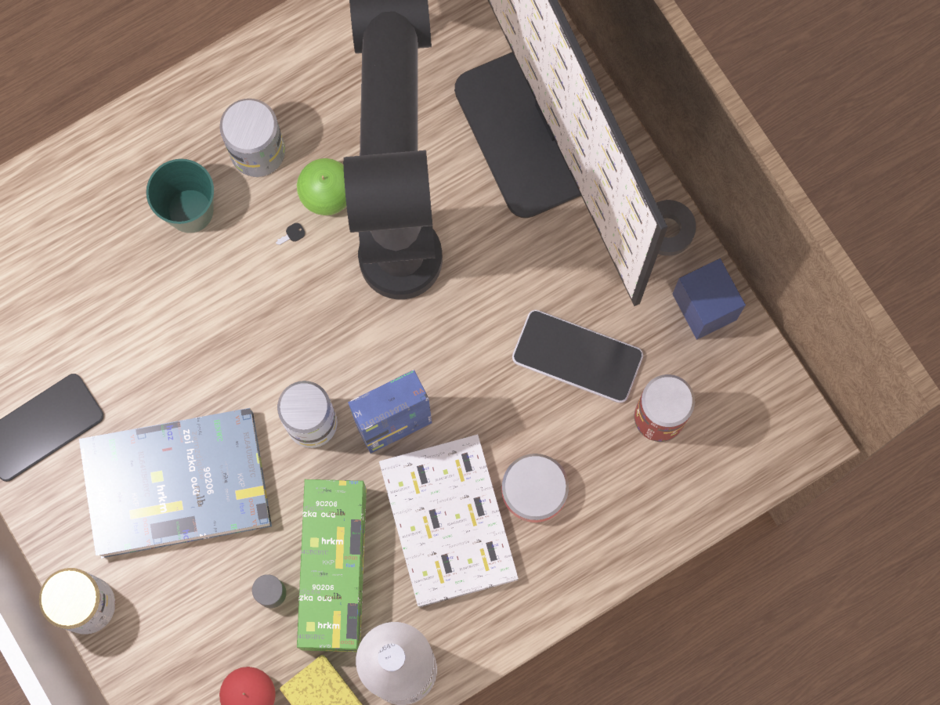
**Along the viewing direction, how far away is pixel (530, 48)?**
233 cm

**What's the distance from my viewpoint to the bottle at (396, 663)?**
208 cm

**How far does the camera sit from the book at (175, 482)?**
240 cm

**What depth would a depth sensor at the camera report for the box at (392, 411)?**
227 cm

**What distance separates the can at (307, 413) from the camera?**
233 cm

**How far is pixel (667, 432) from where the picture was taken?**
237 cm

